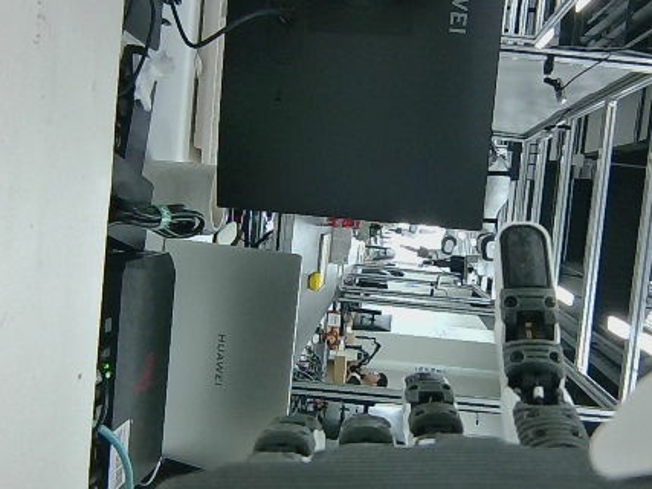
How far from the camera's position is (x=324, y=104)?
789mm

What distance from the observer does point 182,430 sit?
0.95 meters

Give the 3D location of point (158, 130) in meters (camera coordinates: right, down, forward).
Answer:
(-0.214, -0.146, 0.931)

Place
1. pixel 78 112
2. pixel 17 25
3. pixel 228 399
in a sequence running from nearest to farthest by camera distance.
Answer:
pixel 17 25
pixel 78 112
pixel 228 399

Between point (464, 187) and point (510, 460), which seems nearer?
point (510, 460)

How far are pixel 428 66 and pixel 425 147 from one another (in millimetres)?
86

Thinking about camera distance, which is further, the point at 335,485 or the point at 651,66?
the point at 651,66

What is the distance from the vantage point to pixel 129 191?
2.454 ft

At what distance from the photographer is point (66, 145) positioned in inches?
20.24

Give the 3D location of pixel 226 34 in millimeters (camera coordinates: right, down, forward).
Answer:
(-111, -236, 815)

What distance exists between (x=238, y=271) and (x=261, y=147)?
0.18 meters

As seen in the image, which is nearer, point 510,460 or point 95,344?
point 510,460

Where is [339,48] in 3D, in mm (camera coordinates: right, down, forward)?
(16, -215, 783)

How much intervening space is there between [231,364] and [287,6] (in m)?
0.45

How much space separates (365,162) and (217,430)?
16.51 inches

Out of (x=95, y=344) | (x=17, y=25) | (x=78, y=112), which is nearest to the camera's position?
(x=17, y=25)

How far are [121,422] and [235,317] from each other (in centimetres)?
23.0

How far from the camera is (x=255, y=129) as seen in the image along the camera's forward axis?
0.81 m

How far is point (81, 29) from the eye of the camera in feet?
1.70

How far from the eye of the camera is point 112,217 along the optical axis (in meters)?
0.69

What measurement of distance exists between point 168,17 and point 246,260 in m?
0.32

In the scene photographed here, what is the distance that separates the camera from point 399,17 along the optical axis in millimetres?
767

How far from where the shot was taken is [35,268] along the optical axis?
0.49 m
